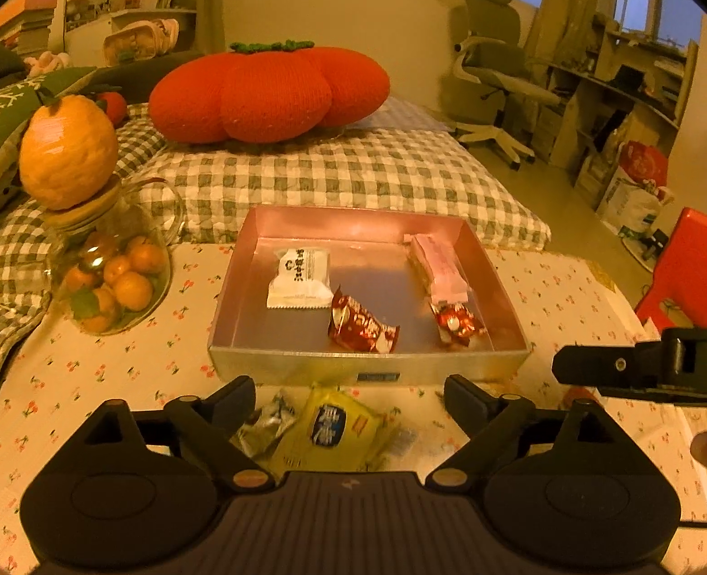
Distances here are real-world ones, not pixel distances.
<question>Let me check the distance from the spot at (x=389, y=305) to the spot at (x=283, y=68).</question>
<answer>0.31 m</answer>
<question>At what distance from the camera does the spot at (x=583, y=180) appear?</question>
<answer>1.58 m</answer>
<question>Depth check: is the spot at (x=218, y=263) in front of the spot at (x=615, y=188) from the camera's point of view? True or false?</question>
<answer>true</answer>
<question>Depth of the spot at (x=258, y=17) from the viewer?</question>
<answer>1.51 m</answer>
